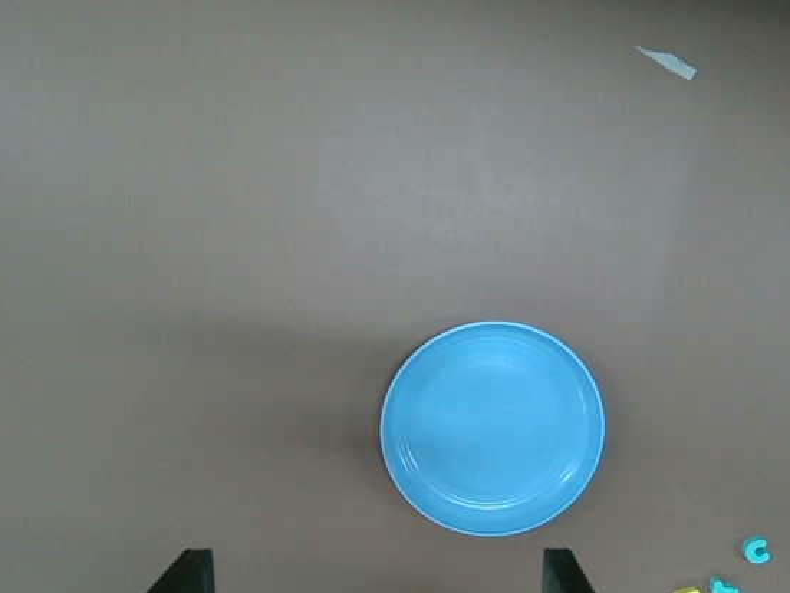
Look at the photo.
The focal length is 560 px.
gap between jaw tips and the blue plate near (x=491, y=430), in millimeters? 358
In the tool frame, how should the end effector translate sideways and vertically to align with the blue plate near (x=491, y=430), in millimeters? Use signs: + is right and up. (80, -41)
